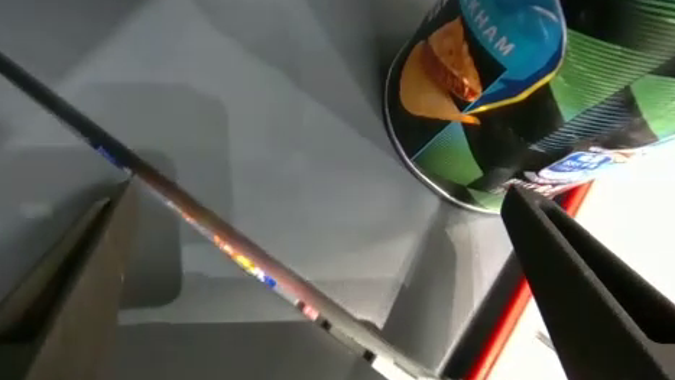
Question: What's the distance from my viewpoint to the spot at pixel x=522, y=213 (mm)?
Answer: 126 mm.

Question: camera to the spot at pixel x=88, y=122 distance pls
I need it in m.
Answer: 0.130 m.

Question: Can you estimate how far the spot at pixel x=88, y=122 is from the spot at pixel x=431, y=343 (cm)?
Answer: 11.5 cm.

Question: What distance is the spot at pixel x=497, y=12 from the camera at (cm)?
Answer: 10.1 cm.

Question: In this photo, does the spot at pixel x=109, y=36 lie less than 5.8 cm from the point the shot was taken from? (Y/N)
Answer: N.

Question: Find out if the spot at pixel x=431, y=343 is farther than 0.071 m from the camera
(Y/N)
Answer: Y.

